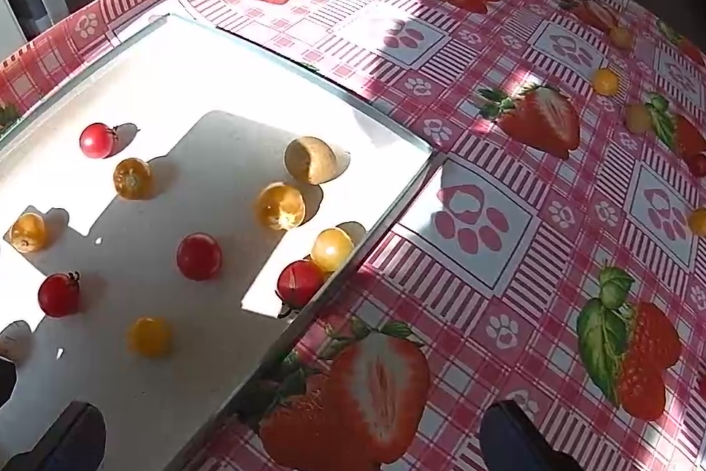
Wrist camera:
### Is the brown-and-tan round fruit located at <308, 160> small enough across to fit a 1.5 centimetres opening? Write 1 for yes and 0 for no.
0

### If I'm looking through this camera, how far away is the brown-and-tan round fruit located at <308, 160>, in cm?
Around 23.2 centimetres.

